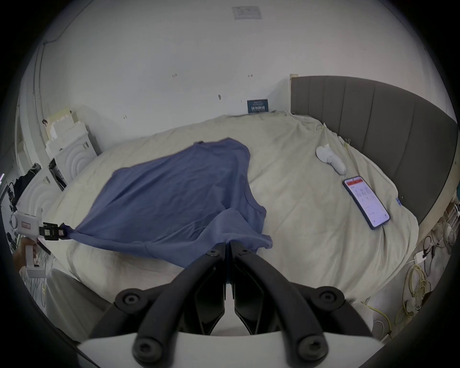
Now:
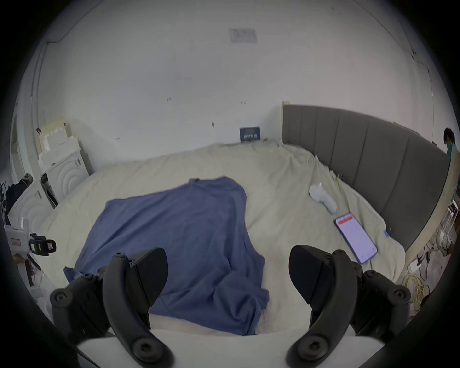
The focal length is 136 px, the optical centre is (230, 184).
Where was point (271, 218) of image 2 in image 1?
[275, 173]
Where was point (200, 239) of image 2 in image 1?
[199, 193]
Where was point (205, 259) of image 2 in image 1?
[202, 211]
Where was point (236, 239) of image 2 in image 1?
[236, 191]
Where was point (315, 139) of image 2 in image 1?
[322, 107]
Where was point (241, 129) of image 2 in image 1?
[248, 101]
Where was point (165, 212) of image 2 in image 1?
[168, 171]
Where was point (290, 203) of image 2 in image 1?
[295, 161]
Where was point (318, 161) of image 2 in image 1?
[326, 128]
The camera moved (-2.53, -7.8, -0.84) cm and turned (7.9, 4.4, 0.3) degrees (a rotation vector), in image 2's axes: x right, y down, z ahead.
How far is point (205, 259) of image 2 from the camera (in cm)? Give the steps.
Match in image 1: (202, 211)
Lens distortion: too large to triangulate
Depth ≈ 29.1 cm
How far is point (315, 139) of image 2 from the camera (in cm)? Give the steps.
Match in image 1: (322, 107)
Lens distortion: too large to triangulate
Depth ≈ 60.3 cm
